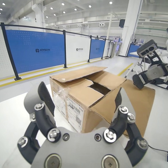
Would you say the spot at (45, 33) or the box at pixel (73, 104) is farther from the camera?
I'd go with the spot at (45, 33).
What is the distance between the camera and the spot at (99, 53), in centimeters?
424.7 centimeters or so.
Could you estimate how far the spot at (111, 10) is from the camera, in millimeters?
I'd say 6459 millimeters.
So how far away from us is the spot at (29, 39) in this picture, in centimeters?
Around 165.8 centimeters.
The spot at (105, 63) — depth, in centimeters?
The depth is 392.2 centimeters.
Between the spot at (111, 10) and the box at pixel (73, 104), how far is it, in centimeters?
roughly 950.6 centimeters
